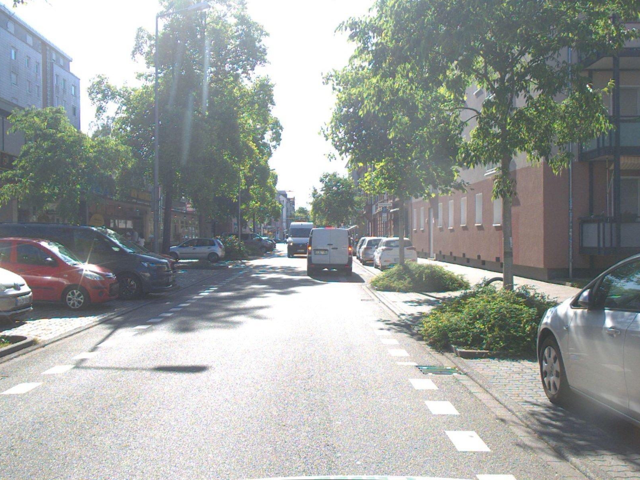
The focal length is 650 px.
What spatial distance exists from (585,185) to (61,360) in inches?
678

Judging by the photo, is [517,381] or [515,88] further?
[515,88]

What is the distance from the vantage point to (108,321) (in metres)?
13.1

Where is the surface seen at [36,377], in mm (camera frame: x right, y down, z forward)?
(-3282, 1513, 7542)

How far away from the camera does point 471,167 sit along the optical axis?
900 cm

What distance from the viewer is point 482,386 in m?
7.00

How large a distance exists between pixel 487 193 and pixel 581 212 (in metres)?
6.86

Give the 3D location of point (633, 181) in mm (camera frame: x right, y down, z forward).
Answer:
(10296, -1824, 21064)

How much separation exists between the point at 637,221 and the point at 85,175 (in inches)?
652

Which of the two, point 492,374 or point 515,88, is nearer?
point 492,374

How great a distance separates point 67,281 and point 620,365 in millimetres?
12584

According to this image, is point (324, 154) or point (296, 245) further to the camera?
point (296, 245)

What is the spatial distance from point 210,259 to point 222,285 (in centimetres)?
1860

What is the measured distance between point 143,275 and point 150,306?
59.1 inches

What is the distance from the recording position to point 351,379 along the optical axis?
23.7ft

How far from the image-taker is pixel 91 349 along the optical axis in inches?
374

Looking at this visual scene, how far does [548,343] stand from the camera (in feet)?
21.0

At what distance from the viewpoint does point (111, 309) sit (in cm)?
1499

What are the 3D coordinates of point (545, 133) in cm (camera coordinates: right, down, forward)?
(371, -167, 1054)

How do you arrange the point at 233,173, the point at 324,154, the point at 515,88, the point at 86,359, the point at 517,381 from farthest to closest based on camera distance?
the point at 233,173 → the point at 324,154 → the point at 515,88 → the point at 86,359 → the point at 517,381

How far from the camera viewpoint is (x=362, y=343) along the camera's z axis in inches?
377

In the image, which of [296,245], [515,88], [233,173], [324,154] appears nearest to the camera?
[515,88]

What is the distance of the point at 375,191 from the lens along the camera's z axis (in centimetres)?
1996
